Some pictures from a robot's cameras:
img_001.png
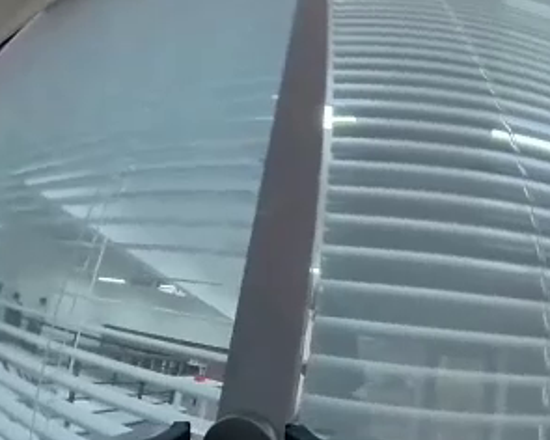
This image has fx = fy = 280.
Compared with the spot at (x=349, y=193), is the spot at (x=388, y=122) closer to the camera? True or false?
false
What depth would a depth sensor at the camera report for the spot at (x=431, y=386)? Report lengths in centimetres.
about 11.9 centimeters
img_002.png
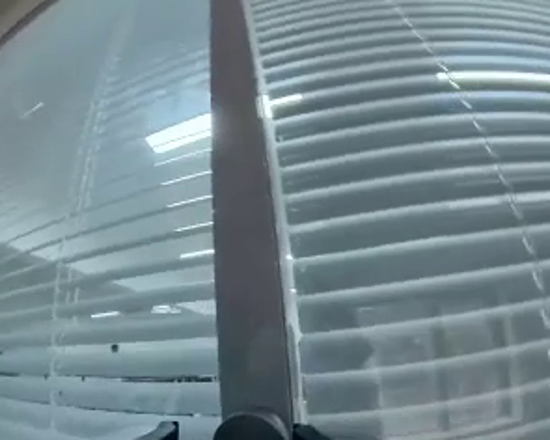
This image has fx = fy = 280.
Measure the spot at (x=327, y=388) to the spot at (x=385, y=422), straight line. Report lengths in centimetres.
about 3.3 centimeters
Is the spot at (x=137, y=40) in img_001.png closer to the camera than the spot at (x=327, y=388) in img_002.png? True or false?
false
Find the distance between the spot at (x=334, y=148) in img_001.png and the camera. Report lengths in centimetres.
about 19.2 centimeters
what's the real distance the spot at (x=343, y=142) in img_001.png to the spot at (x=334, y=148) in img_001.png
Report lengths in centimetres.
about 0.8 centimeters
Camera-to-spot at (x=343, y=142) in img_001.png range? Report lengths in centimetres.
about 19.4 centimeters
